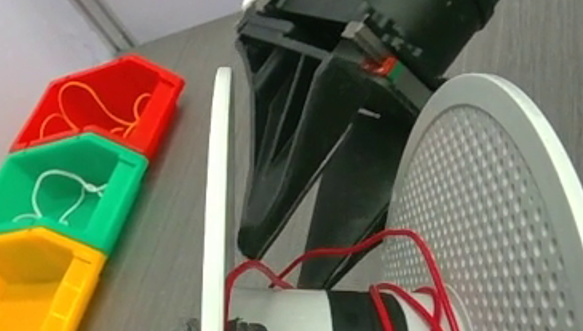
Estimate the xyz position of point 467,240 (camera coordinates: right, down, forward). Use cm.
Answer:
(4.1, 1.8, 16.4)

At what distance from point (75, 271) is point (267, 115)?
404 millimetres

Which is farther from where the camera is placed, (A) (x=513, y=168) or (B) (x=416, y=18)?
(B) (x=416, y=18)

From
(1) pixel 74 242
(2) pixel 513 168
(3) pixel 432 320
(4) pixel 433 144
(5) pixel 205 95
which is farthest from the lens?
(5) pixel 205 95

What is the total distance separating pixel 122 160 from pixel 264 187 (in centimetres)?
47.3

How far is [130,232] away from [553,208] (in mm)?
618

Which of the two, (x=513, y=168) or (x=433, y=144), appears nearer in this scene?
(x=513, y=168)

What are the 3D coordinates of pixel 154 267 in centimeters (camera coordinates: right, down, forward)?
(-13.2, 9.8, 64.5)

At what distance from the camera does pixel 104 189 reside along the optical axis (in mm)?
739

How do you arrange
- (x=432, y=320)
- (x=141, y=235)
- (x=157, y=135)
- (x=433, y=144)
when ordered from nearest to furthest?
(x=432, y=320) → (x=433, y=144) → (x=141, y=235) → (x=157, y=135)

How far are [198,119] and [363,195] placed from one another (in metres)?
0.516

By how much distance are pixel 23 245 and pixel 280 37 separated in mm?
465

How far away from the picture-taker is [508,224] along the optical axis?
0.144 metres

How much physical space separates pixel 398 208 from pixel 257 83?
11.0 cm

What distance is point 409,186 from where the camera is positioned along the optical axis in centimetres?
20.7

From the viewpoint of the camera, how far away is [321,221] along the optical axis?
0.295m

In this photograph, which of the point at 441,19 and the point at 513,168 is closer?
the point at 513,168

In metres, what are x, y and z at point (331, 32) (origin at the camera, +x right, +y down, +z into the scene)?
(0.015, -0.052, 0.289)

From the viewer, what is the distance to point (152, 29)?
1.014m

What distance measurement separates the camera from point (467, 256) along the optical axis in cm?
16.3

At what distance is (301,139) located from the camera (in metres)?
0.258

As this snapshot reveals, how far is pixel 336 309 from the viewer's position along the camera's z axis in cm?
17.5

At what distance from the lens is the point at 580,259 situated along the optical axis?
11.6 cm
